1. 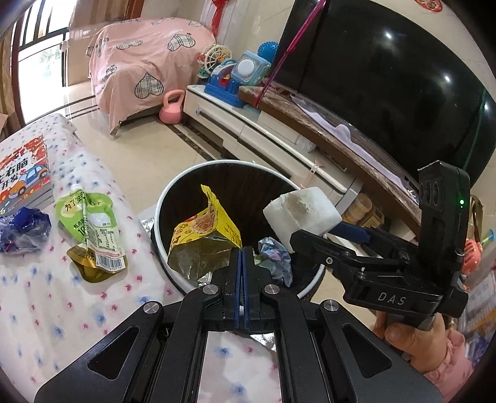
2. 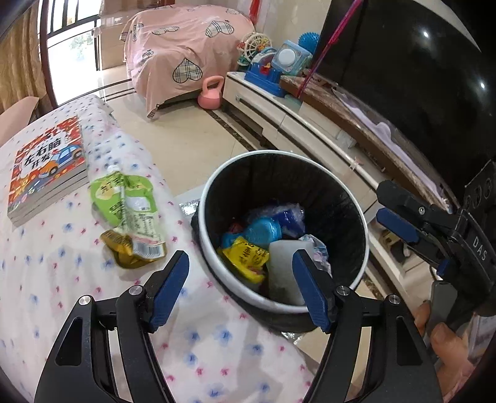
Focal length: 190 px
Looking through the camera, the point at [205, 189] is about nineteen centimetres away.
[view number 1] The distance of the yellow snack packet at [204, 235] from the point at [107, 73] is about one hundred forty-two centimetres.
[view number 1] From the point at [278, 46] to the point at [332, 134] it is fifty-seven centimetres.
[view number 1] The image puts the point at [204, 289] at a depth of eight centimetres.
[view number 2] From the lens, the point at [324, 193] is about twenty-five centimetres away.
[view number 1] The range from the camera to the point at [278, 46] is seventy-three centimetres.
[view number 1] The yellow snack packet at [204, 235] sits eleven centimetres from the camera.
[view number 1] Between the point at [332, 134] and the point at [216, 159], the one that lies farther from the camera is the point at [216, 159].
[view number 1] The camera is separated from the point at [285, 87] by eighty-six centimetres.
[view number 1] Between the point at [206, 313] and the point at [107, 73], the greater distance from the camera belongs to the point at [107, 73].
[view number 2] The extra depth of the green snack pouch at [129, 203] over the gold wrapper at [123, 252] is four centimetres.
